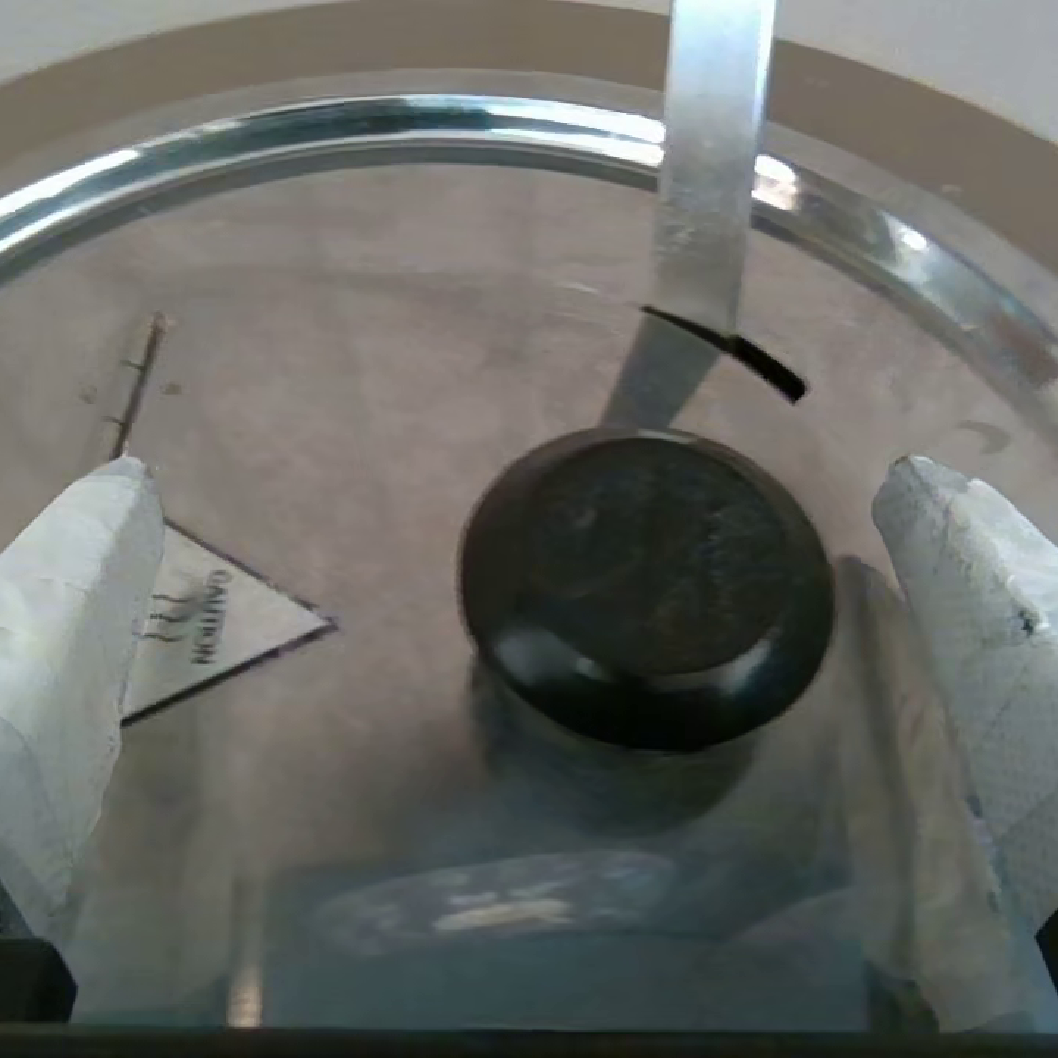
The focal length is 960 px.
**Please work out how wide the black knob @ <648, 582> is.**
Approximately 4.4 cm

**From where this photo was taken, how far away is the stainless lid @ <378, 438>?**
Approximately 15.3 cm

